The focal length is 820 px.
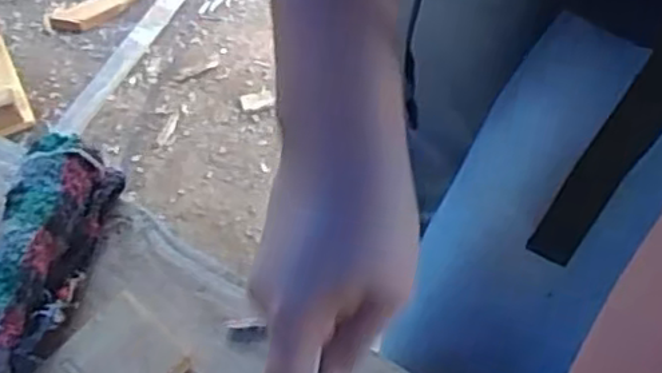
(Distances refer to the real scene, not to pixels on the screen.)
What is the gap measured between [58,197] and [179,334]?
0.348ft

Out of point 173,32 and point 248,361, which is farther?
point 173,32

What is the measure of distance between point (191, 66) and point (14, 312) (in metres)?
1.081

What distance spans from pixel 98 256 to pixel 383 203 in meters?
0.216

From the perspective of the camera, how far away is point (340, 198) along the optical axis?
0.337m

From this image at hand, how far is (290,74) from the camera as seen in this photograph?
0.354 meters

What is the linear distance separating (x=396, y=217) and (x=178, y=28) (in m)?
1.263

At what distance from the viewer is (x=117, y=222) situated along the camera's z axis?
496 millimetres

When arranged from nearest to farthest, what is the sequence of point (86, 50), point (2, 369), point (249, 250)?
point (2, 369) < point (249, 250) < point (86, 50)

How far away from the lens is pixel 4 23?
152.6 cm

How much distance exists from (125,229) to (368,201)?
0.696 ft

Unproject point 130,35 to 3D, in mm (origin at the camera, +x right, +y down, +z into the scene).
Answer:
(-373, -281, 1506)

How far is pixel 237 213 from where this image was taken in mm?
1285

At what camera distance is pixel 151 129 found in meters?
1.381

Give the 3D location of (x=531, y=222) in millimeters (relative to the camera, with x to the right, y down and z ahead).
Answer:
(108, 19, 450)

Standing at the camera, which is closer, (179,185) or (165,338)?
(165,338)

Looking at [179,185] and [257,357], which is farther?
[179,185]

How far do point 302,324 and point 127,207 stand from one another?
207 millimetres

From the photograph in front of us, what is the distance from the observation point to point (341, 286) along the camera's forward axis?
336 mm

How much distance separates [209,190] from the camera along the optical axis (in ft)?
4.263

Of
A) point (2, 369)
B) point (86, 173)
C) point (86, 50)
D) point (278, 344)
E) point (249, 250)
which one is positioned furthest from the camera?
point (86, 50)

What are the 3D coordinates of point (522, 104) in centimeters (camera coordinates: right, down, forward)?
(11.2, -4.8, 48.7)

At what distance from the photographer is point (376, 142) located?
1.126 feet
